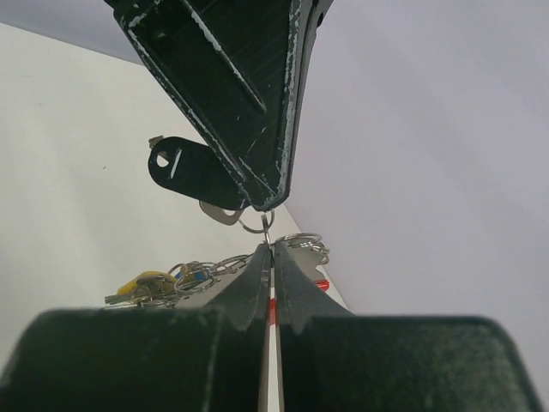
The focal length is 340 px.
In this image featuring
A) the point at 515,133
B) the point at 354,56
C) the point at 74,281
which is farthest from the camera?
the point at 354,56

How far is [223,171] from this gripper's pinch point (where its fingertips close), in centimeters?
4.1

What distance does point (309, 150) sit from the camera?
807 mm

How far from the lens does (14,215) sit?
0.38m

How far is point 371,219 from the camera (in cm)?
74.2

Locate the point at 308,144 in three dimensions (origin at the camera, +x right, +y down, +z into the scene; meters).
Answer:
(0.079, -0.158, 0.807)

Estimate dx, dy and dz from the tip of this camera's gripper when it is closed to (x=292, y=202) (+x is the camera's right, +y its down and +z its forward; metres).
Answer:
(0.045, -0.038, 0.696)

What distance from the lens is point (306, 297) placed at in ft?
0.29

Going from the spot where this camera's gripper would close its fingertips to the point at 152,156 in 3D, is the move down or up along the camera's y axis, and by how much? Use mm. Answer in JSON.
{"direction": "up", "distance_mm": 40}

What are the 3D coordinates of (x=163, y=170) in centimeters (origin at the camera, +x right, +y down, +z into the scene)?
(-4.7, -1.7, 14.1)

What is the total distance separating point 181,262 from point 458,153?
544 mm

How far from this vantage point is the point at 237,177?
5.07 inches

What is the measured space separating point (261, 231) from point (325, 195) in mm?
193

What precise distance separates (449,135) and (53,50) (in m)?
0.74

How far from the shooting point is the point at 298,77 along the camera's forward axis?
0.403 ft

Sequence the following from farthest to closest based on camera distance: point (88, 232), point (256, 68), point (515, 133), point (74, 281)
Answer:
point (515, 133) → point (88, 232) → point (74, 281) → point (256, 68)

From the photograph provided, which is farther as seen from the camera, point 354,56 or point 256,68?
point 354,56

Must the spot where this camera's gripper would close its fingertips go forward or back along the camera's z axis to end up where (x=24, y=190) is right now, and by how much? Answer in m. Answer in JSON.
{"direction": "forward", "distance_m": 0.258}

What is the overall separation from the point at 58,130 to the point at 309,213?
53.8 cm

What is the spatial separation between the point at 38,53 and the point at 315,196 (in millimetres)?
603

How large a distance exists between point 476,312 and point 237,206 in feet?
2.24

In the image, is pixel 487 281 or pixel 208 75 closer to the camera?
pixel 208 75

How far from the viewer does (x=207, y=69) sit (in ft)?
0.41

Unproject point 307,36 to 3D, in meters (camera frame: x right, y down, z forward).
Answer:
(0.012, -0.068, 0.129)

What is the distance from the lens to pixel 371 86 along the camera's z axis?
0.71 metres

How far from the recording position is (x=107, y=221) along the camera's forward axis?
46.4 cm

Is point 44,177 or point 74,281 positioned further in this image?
point 44,177
